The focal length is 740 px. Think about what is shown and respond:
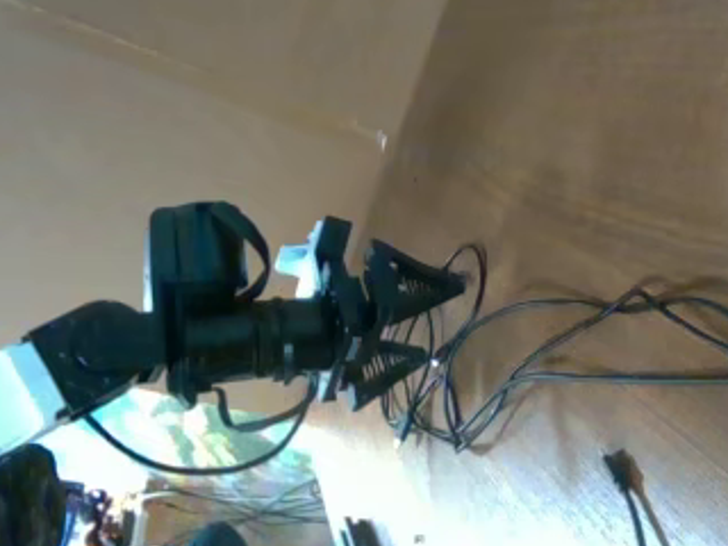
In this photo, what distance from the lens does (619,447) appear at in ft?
1.275

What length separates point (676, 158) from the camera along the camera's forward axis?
1.331 ft

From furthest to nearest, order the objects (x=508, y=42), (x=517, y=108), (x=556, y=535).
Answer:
1. (x=508, y=42)
2. (x=517, y=108)
3. (x=556, y=535)

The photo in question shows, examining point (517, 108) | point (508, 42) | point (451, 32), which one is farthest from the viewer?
point (451, 32)

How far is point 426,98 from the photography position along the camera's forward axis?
87.9 centimetres

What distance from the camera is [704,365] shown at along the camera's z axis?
0.345 metres

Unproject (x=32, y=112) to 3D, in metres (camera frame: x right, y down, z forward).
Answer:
(-0.371, -0.182, 0.851)

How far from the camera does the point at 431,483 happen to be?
591 mm

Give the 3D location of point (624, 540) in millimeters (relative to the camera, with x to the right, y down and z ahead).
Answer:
(131, 133, 368)

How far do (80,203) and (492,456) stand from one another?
60.1cm

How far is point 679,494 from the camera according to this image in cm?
34.0

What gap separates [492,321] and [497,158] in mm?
161

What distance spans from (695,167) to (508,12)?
37.9 centimetres

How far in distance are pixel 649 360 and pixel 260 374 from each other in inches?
10.55

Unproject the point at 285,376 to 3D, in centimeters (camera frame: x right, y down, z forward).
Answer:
(-5.4, 7.3, 53.9)

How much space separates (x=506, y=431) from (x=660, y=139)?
8.55 inches

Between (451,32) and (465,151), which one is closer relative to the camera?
(465,151)

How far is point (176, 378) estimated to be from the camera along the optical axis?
51.0 cm

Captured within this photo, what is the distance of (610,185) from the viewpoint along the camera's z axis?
461mm

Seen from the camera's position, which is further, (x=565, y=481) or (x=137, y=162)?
(x=137, y=162)

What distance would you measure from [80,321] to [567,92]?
0.380 meters

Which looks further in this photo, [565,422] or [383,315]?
[383,315]

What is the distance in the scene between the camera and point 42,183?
2.869ft
